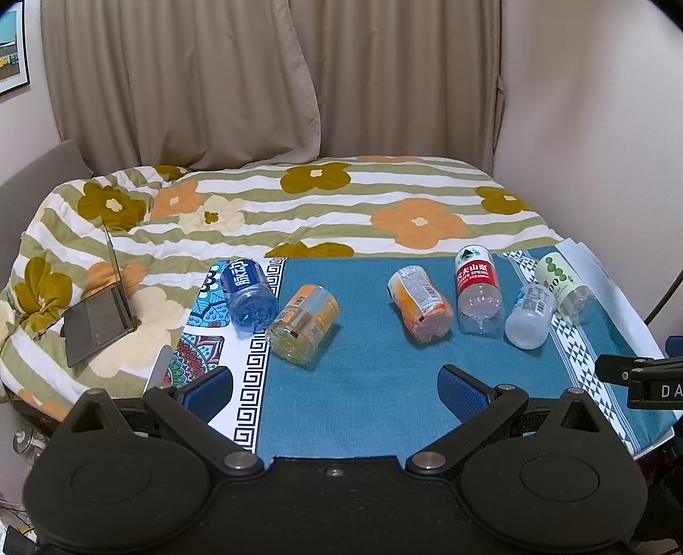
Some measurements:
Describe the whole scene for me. Several plastic bottles or containers with colourful labels sit on a teal cloth with patterned borders, with black gripper parts in the foreground. Behind it is a bed with a striped, flowered quilt and an open laptop on the left side. Closed taupe curtains hang at the back, between pale walls.
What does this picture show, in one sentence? A robot gripper's view of labelled plastic containers on a teal-covered surface, in front of a bed with a floral quilt and an open laptop.
What's the z-distance of the point at <217, 419> from the camera in mm? Reply in plain English. That's 315 mm.
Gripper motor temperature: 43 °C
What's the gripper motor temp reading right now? 43 °C
What distance separates the teal tablecloth seen at <363, 342> from the camera in mm? Reply in plain English. Depth: 390 mm.
